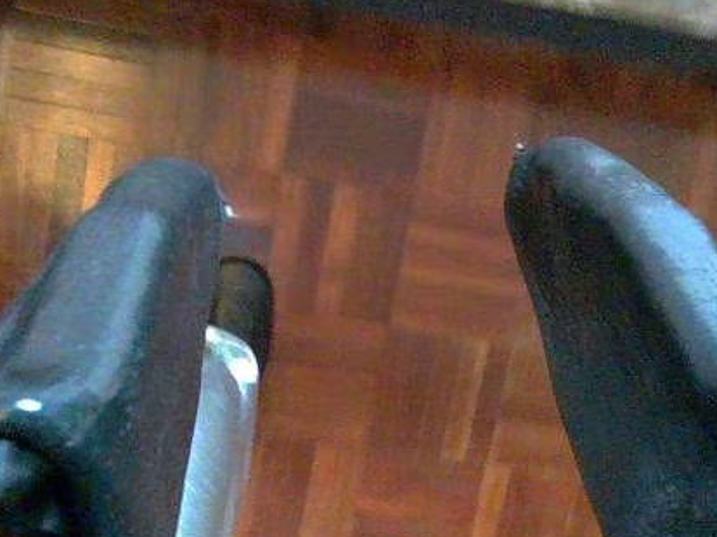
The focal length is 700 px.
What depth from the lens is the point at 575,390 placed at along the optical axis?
8.1 centimetres

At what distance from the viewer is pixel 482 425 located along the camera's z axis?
2.324ft

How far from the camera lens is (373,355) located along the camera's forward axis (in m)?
0.69

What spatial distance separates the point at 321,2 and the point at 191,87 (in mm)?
140

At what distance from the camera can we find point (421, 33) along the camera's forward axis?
63.9cm

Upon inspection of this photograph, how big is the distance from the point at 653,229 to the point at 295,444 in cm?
65.8

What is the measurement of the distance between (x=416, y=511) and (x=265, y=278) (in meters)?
0.29

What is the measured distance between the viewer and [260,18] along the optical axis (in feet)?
2.06

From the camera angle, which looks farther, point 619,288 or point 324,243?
point 324,243

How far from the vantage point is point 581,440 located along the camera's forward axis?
0.261 ft

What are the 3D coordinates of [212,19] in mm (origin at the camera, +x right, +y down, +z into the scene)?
(-132, -224, 625)

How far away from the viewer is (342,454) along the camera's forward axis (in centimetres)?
70.0

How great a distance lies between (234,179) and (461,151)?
21.6 cm

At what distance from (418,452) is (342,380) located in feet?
0.36

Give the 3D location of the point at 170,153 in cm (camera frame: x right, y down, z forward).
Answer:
(-17.4, -10.6, 64.0)

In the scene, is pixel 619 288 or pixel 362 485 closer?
pixel 619 288

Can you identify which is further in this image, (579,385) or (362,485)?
(362,485)

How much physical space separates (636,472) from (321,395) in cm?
63.3

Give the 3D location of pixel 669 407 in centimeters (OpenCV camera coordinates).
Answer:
(2.8, 1.3, 6.2)

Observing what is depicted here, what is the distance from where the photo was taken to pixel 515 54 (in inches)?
25.57

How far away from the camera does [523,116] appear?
0.66 metres
